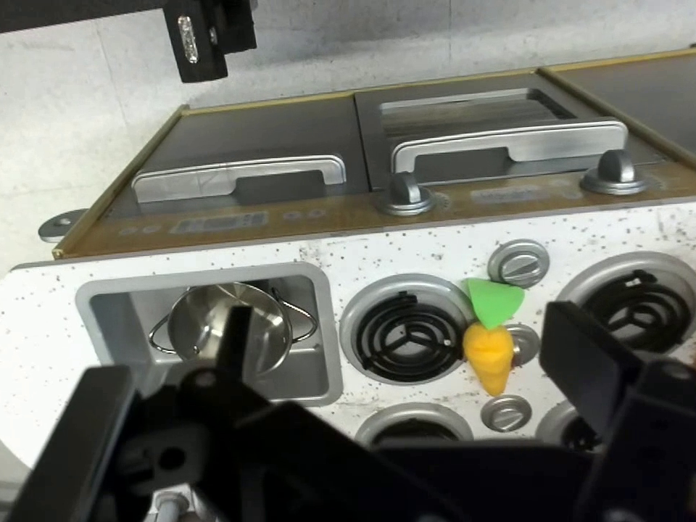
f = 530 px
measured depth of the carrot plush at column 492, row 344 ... 517 millimetres
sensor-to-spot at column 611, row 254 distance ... 466 millimetres
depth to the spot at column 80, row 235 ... 538 millimetres
